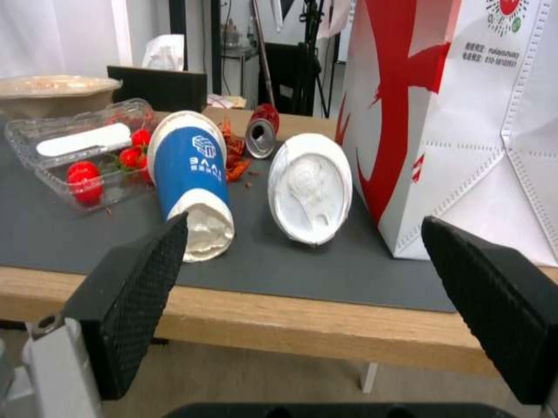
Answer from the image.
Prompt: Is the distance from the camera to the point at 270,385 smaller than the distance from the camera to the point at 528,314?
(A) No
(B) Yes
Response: A

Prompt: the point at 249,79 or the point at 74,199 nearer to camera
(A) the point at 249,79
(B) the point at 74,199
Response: B

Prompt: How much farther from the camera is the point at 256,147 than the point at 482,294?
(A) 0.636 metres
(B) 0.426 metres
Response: B

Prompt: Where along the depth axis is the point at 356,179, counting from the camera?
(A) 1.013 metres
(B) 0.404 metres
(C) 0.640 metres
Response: B

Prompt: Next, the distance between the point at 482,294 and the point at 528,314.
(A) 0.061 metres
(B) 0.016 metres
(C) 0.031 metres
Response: B

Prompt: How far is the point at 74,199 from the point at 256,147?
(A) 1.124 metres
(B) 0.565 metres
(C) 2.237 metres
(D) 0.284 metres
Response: D

